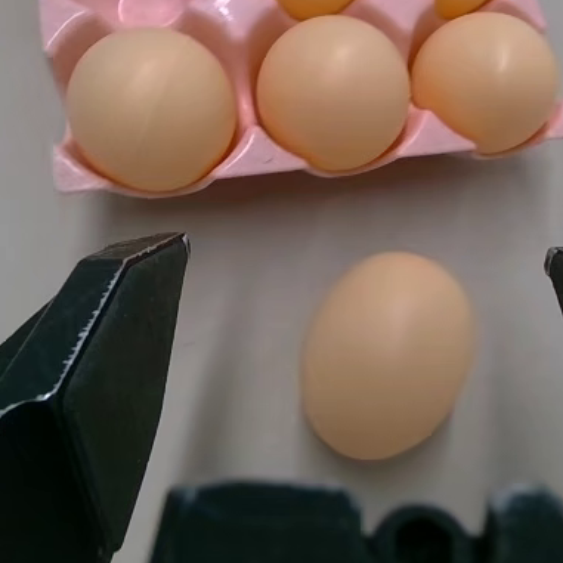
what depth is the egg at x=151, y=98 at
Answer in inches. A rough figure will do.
5 inches
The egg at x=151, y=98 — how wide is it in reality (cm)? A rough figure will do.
4 centimeters
